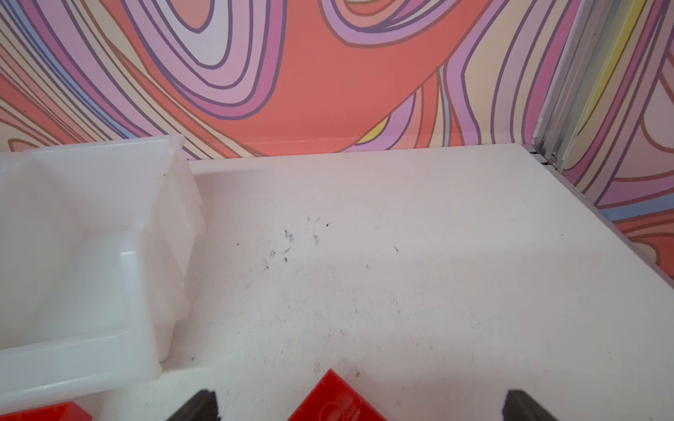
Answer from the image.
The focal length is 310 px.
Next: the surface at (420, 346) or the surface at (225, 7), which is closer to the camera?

surface at (420, 346)

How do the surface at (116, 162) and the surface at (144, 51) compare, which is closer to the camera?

surface at (116, 162)

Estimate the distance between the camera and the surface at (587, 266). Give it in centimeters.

24.0

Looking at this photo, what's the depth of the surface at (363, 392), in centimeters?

17.6

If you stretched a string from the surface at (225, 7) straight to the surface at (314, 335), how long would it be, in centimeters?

35.3

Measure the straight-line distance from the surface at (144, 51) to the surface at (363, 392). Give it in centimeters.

42.8

